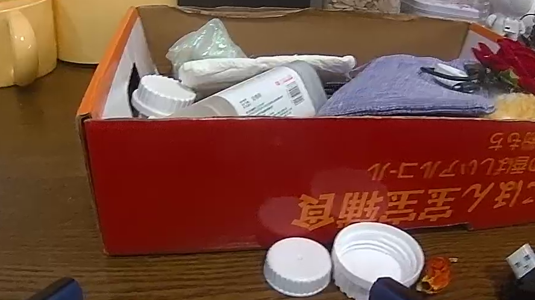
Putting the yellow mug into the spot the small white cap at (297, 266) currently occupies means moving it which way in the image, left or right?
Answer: right
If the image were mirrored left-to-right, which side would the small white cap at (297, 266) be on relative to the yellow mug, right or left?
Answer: left
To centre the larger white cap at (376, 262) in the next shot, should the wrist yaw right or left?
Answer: right
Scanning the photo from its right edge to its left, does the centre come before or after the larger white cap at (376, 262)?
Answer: after
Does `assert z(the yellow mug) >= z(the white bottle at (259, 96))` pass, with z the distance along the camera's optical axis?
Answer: yes
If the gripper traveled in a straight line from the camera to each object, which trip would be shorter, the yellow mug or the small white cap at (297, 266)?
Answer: the small white cap
